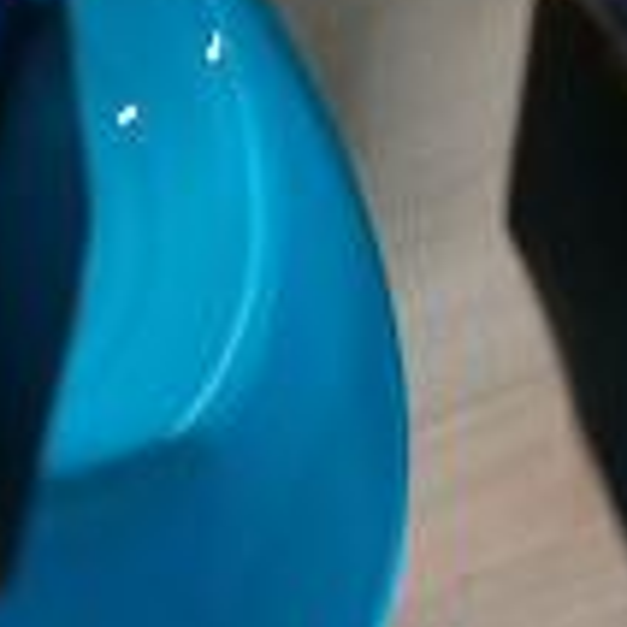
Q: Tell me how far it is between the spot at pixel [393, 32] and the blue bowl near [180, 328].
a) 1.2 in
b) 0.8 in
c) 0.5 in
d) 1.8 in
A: d) 1.8 in
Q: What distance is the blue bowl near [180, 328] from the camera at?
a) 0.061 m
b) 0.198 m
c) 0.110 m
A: c) 0.110 m
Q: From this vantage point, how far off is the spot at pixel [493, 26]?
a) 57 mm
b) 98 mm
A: b) 98 mm
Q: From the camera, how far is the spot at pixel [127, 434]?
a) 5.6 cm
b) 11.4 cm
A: b) 11.4 cm
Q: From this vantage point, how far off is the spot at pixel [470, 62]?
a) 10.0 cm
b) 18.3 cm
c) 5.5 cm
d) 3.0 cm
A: a) 10.0 cm
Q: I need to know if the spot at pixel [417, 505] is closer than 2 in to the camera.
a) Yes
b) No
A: b) No
